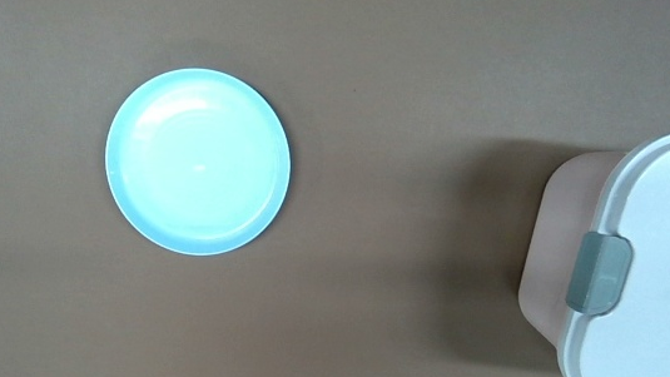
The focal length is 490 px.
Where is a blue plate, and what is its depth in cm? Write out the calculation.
Location: (199, 162)
Opposite edges: (105, 162), (291, 162)
Size in pixels = 291 - 105 = 186 px
True size ≈ 18.7 cm
Distance from the camera = focal length × true size / size in pixels = 490 × 18.7 / 186 = 49.3 cm
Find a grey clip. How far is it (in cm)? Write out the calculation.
Location: (599, 272)
Opposite edges: (585, 315), (612, 234)
Size in pixels = √((612 - 585)² + (315 - 234)²) = 85 px
True size ≈ 6.7 cm
Distance from the camera = focal length × true size / size in pixels = 490 × 6.7 / 85 = 38.6 cm
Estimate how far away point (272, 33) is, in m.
0.474
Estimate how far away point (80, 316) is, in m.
0.545
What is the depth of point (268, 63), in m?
0.481
